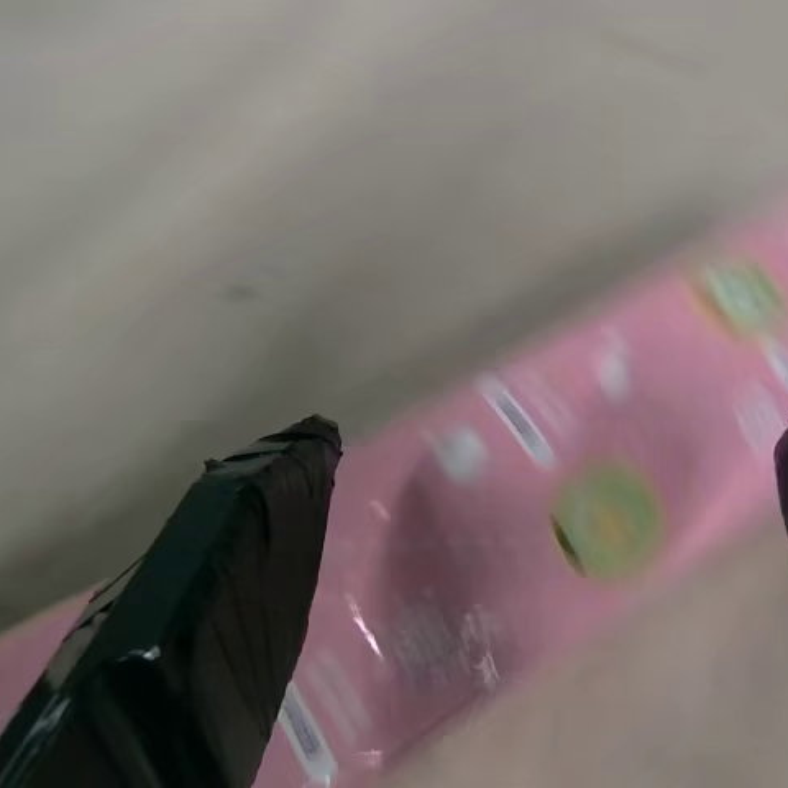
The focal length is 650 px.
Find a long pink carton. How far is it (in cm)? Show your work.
Pixel: (519, 509)
Edges: (506, 366), (651, 589)
Span in the image = sqrt((651 - 506)**2 + (589 - 366)**2) = 266 px
True span ~ 5.4 cm
Depth = focal length * true span / span in the image = 650 * 5.4 / 266 = 13.2 cm
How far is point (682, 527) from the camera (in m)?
0.13
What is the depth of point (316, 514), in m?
0.09
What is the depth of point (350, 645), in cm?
11.2
